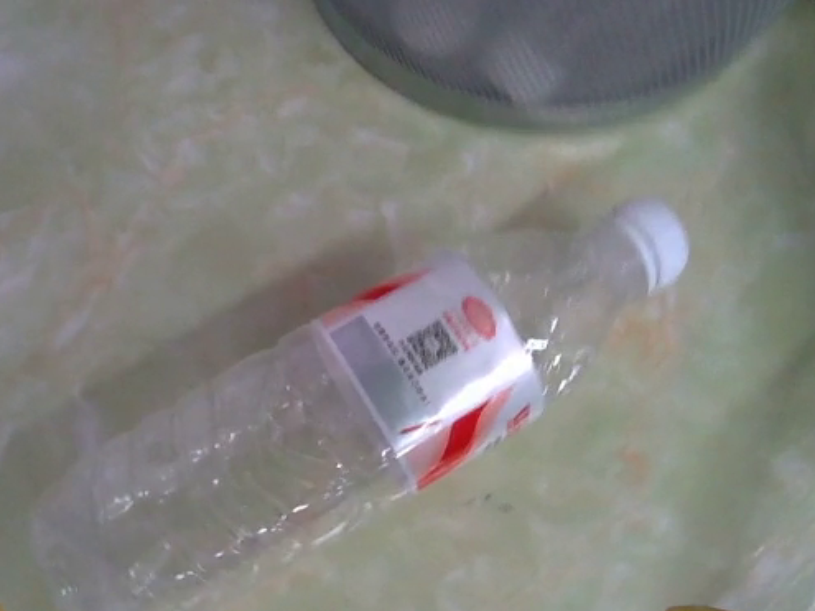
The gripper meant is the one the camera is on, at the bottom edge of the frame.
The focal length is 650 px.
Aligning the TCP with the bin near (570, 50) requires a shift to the right.
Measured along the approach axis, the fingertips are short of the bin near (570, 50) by 17.8 centimeters.
